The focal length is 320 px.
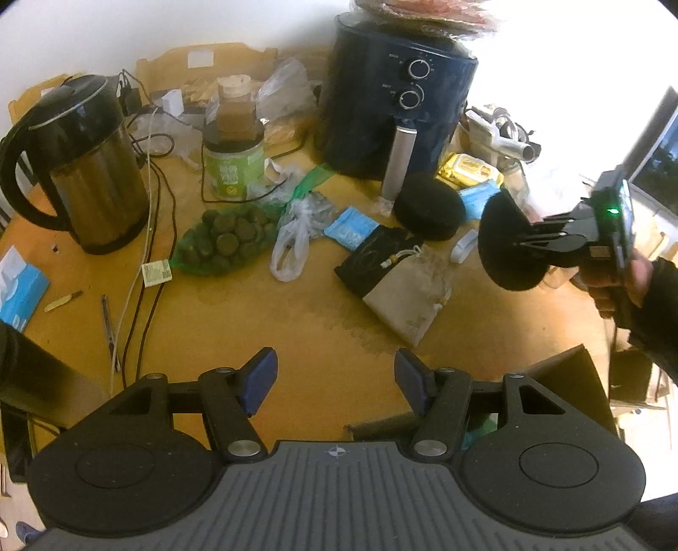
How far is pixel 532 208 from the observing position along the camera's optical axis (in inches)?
21.27

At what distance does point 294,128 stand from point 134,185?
0.343m

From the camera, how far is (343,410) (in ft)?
1.155

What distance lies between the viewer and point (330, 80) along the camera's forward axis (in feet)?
1.455

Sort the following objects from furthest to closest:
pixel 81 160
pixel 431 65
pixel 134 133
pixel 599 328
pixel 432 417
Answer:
pixel 134 133 → pixel 599 328 → pixel 431 65 → pixel 81 160 → pixel 432 417

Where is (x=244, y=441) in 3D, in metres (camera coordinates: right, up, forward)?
(-0.020, -0.035, 0.061)

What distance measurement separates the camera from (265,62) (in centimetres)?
63.7

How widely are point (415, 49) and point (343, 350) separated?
43.1 cm

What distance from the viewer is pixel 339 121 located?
478 millimetres

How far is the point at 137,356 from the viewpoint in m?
0.340

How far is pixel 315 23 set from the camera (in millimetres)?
582

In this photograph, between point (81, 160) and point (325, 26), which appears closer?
point (81, 160)

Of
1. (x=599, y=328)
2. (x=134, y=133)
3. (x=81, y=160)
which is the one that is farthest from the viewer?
(x=134, y=133)

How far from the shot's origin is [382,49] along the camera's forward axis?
355mm

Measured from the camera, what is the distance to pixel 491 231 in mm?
342

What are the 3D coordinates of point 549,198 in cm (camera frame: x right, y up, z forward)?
(43.5, 17.1, 52.0)

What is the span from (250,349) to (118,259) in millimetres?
267

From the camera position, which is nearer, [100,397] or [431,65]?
[100,397]

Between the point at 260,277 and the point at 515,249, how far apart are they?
0.331 metres

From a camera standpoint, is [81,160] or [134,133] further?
[134,133]

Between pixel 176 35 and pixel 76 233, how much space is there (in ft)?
2.017

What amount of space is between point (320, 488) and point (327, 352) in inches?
13.49

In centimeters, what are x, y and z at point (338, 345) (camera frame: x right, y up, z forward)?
(0.2, -7.9, 39.4)
